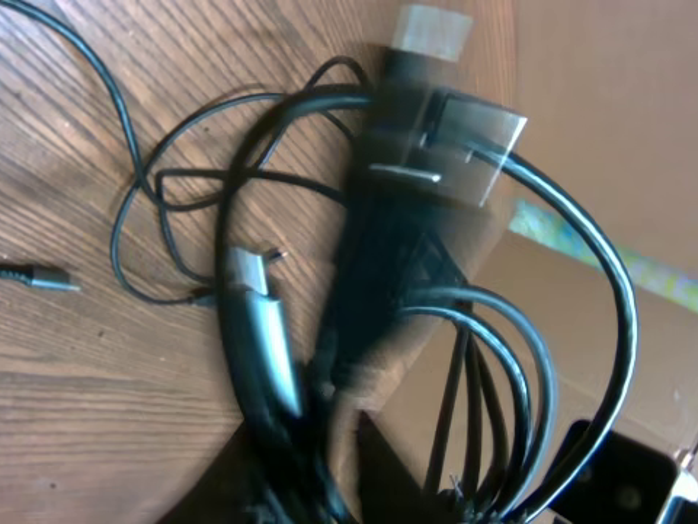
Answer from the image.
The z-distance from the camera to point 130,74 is 24.0 centimetres.
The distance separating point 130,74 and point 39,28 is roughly 4.7 centimetres.
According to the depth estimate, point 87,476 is 36.1 centimetres from the camera.
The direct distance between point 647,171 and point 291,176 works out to 51.7 centimetres.
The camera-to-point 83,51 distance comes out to 21.6 centimetres.
